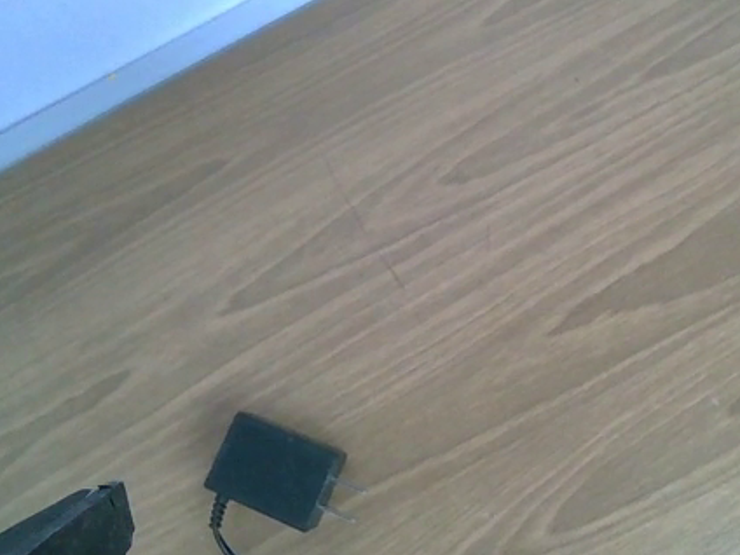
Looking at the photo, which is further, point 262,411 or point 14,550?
point 262,411

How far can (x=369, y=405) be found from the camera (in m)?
0.319

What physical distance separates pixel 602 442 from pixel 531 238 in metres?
0.101

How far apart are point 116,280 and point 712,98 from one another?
314 millimetres

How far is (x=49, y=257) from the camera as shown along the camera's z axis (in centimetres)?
36.0

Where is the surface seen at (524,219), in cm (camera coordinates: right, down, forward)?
(7.6, -2.9, 33.1)

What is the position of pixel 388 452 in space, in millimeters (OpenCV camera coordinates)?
(9, 80, 312)

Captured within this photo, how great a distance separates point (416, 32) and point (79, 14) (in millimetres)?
163

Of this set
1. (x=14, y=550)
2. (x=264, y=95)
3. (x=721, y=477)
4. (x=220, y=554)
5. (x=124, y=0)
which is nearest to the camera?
(x=14, y=550)

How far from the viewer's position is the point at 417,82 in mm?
357

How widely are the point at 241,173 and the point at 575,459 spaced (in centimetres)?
21.5

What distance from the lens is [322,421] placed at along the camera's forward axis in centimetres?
32.0

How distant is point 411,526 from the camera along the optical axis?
0.303 m

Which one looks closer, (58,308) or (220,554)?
(220,554)

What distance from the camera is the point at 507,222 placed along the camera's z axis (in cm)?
33.1

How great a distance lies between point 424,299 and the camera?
12.90 inches

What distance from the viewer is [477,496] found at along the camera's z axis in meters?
0.302
